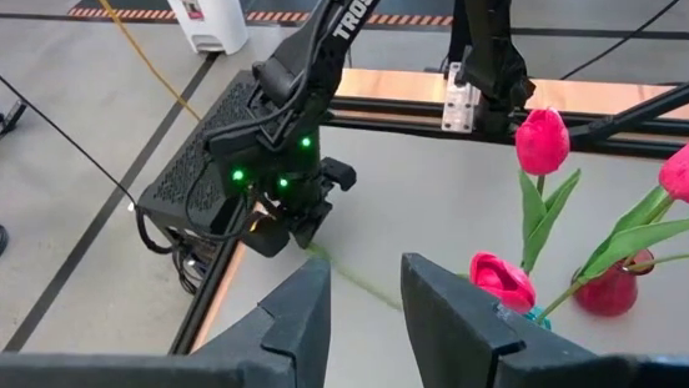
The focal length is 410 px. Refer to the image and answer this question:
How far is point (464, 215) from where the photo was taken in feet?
2.007

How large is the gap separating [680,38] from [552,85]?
6.566 feet

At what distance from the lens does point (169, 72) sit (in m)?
2.382

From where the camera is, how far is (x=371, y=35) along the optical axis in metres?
2.344

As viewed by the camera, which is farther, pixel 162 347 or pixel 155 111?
pixel 155 111

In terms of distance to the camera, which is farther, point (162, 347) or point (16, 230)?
point (16, 230)

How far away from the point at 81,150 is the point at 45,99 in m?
0.724

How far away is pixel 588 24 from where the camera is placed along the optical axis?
2278mm

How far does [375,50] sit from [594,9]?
127.3 centimetres

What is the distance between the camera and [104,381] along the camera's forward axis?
33 millimetres

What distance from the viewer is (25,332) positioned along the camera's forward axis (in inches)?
57.46

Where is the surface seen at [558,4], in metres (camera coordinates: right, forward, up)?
(1.244, 2.421, 1.104)

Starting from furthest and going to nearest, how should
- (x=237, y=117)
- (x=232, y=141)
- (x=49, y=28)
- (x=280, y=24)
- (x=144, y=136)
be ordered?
(x=49, y=28)
(x=280, y=24)
(x=144, y=136)
(x=237, y=117)
(x=232, y=141)

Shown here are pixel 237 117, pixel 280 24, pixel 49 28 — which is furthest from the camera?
pixel 49 28

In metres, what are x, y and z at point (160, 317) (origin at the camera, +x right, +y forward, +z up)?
(-0.679, 1.445, -0.455)

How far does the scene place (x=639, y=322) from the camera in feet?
1.640

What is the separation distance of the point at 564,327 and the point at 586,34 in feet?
7.422

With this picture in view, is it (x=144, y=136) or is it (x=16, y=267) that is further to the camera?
(x=144, y=136)

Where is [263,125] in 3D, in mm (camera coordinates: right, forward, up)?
(-82, 412, 70)

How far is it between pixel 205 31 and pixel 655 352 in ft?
8.056

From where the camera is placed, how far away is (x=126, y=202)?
1.806 metres

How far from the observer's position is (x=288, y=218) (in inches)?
19.94

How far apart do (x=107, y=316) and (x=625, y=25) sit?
286.0 centimetres
